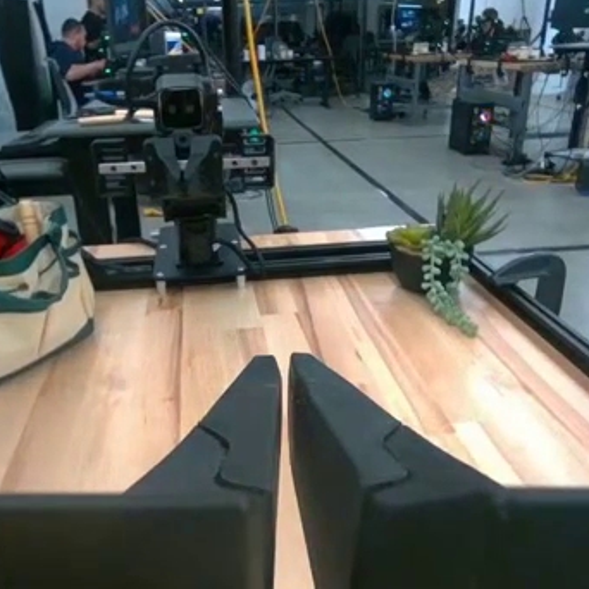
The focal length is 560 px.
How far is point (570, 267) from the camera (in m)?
2.839
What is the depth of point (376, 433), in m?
0.072
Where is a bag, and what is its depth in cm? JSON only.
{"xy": [4, 312], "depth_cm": 51.1}
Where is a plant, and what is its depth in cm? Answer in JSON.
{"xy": [467, 224], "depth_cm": 66.7}
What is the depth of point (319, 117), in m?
6.927
